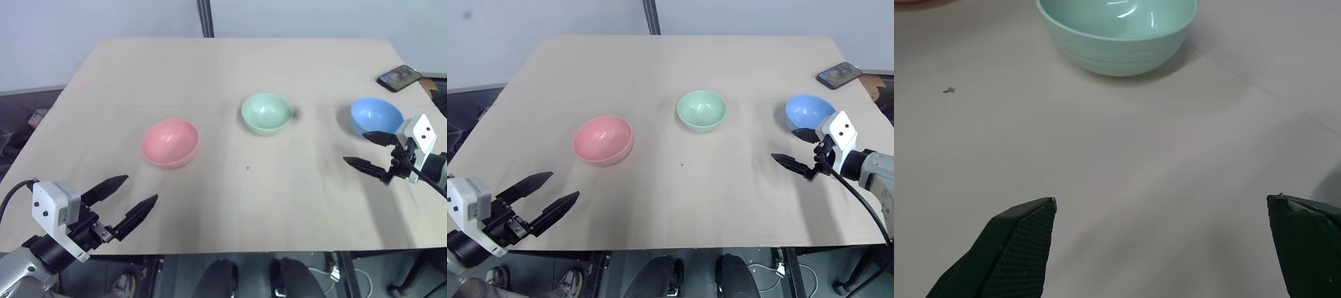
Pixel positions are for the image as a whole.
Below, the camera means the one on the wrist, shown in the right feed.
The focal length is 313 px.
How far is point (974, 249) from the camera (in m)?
0.067
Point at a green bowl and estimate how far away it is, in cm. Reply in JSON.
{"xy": [1116, 24], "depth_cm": 29.5}
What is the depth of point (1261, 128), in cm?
26.2
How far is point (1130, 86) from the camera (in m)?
0.276
